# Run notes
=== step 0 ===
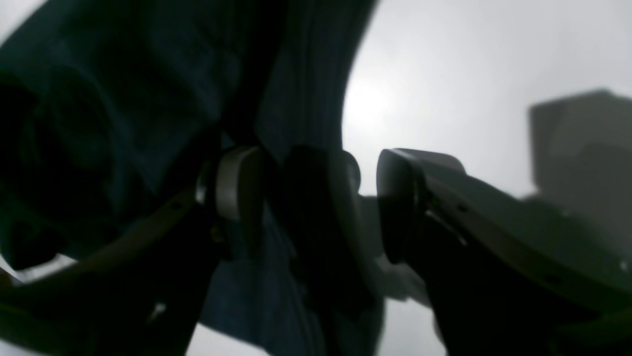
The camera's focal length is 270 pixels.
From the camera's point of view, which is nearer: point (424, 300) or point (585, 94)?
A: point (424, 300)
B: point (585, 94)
B
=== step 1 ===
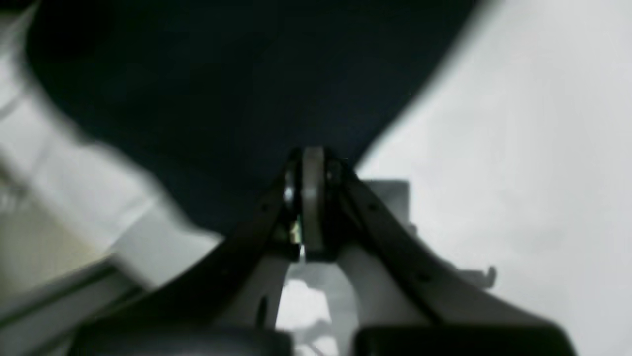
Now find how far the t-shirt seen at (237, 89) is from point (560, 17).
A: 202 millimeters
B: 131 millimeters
A
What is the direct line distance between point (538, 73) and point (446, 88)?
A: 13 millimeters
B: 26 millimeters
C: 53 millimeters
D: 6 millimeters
C
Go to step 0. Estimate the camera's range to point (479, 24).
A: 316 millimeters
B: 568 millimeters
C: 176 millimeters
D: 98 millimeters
D
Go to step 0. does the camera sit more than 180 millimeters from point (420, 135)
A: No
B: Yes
A
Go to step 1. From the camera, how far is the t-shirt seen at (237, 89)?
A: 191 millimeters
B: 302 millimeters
A
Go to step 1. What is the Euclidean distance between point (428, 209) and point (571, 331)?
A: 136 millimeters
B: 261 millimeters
A
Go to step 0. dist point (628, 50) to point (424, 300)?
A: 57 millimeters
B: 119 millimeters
B
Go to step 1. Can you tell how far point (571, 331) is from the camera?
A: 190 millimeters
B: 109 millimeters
A
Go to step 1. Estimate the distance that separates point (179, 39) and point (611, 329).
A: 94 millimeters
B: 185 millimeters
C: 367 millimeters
C
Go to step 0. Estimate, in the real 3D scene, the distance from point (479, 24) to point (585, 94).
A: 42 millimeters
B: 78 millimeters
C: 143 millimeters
A
